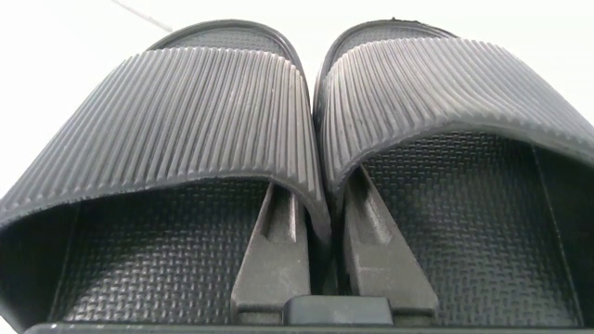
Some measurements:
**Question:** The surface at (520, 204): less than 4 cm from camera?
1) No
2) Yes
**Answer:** 1

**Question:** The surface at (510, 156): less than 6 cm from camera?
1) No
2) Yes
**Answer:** 1

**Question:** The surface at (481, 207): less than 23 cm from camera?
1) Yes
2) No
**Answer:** 1

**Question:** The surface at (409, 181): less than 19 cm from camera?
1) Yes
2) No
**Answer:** 1

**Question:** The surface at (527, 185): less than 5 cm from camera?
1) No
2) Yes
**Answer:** 1

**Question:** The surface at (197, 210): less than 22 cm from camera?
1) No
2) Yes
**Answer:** 2

